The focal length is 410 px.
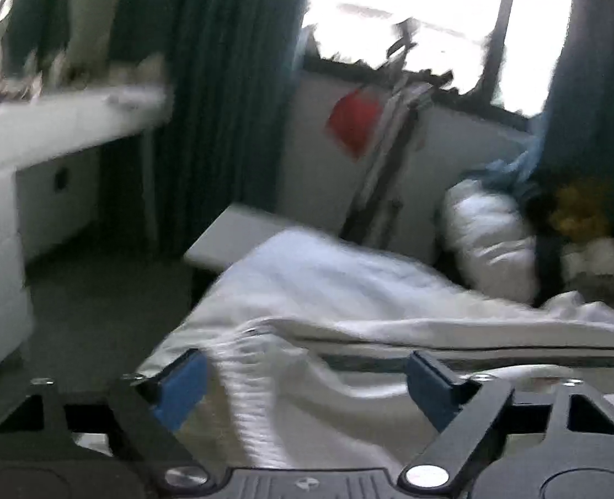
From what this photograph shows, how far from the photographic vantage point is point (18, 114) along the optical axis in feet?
2.772

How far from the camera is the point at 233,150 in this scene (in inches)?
66.36

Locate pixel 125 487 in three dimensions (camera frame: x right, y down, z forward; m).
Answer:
(-0.029, 0.038, 0.054)

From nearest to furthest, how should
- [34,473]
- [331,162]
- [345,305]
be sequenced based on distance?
[34,473]
[345,305]
[331,162]

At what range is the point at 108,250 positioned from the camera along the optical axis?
5.607ft

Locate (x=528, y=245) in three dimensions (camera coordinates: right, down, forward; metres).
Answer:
(0.627, -0.014, 1.060)

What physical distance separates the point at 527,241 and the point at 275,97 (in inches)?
43.16

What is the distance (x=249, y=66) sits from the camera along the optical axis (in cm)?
156.5

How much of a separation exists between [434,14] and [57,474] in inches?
77.67

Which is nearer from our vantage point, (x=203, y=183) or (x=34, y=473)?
(x=34, y=473)

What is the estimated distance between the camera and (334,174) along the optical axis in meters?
1.711

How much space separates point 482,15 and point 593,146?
2.482 feet

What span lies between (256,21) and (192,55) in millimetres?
301

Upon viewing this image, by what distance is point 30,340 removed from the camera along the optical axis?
1129mm

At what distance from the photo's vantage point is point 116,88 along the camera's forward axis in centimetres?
123.8

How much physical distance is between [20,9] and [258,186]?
1.208 meters

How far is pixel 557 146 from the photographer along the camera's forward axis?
1.254 metres

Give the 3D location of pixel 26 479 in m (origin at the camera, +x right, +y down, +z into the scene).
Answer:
(-0.048, 0.039, 0.050)

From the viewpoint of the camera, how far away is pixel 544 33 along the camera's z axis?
4.675 ft

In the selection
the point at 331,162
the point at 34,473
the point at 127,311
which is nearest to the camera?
the point at 34,473

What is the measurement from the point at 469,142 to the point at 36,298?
1.794 meters

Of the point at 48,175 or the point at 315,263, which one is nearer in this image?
the point at 315,263

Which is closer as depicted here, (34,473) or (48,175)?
(34,473)
